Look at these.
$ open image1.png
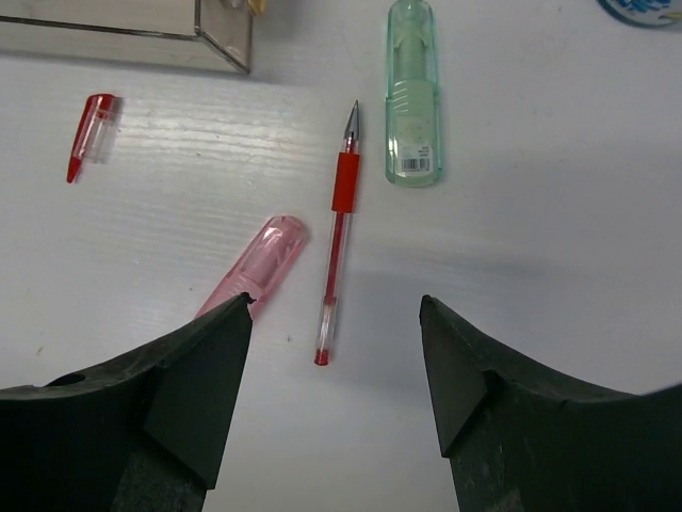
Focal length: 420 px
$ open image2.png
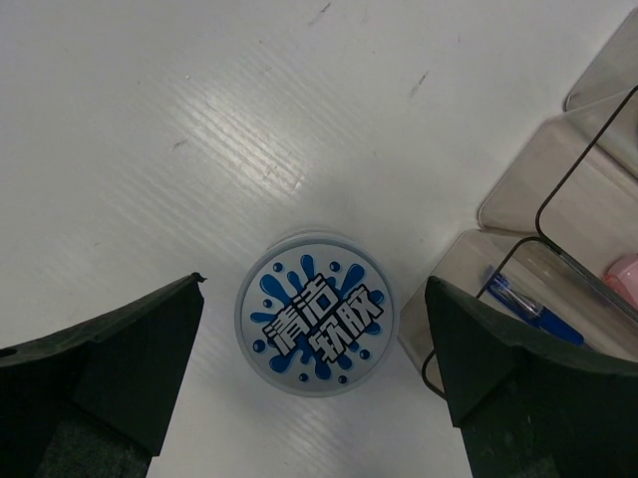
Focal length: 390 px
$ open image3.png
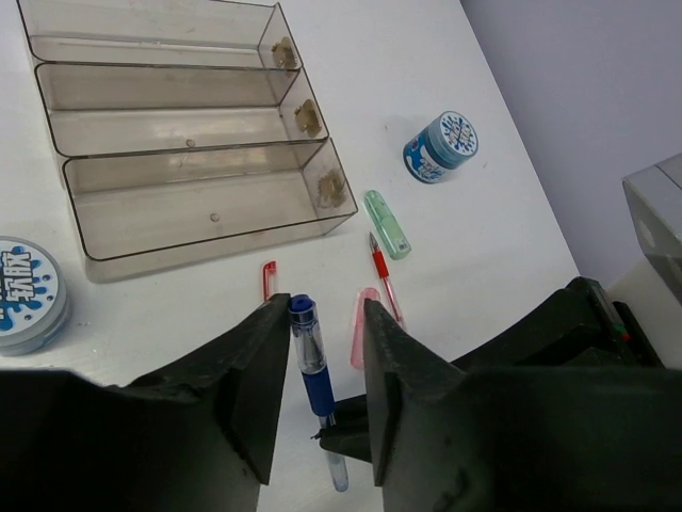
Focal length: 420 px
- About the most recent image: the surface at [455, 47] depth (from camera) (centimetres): 68.8
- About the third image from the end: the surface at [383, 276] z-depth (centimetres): 22.1
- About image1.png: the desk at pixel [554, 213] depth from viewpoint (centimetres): 21.2
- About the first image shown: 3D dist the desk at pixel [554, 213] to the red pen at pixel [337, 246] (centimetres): 11.2
